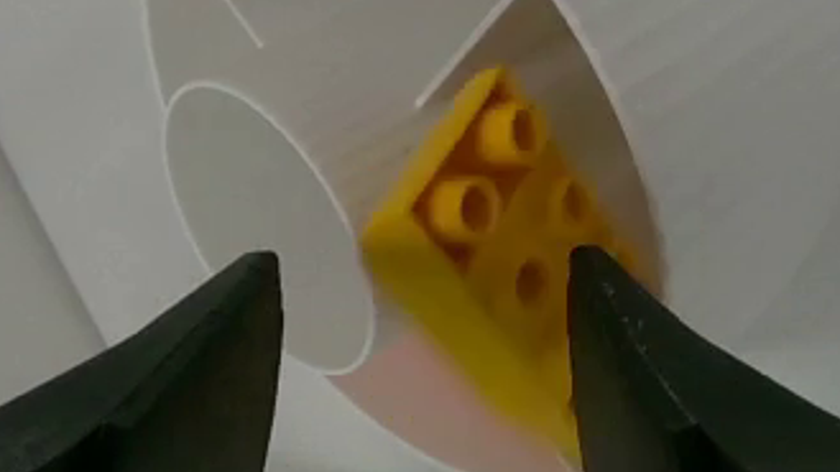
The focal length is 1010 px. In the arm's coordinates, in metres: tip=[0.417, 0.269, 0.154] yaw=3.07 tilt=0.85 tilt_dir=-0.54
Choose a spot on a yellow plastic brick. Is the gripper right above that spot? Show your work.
Yellow plastic brick: at (473, 233)
Where the gripper would land: (424, 267)
Error right in the image ~ 0.010 m
Error up in the image ~ 0.011 m
Image right, in the arm's axes = (cos(yaw), sin(yaw)) = (cos(3.07), sin(3.07)) = (-0.997, 0.072)
Image up, in the arm's axes = (-sin(yaw), cos(yaw)) = (-0.072, -0.997)
Move = error right * image right + error up * image up = 0.010 * (-0.997, 0.072) + 0.011 * (-0.072, -0.997) = (-0.011, -0.010) m
Goal = tip + move = (0.417, 0.269) + (-0.011, -0.010) = (0.406, 0.259) m
Distance to move = sqrt((-0.011)**2 + (-0.010)**2) = 0.015 m
Lined up (within 0.02 m)? 0.015 < 0.02, so yes
